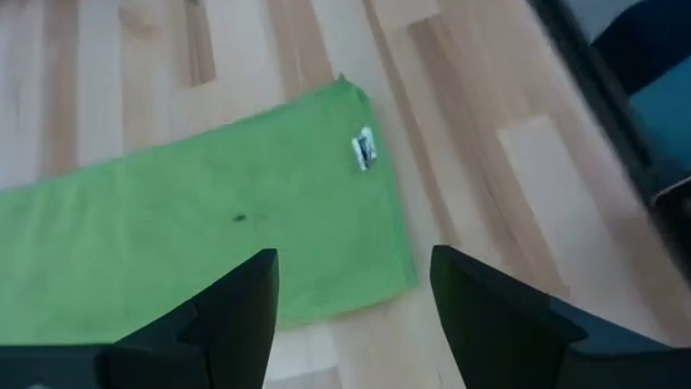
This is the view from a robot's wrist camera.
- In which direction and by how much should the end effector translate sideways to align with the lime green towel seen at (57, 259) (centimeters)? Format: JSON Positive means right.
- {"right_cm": -21}
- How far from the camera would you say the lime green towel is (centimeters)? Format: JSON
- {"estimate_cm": 31}
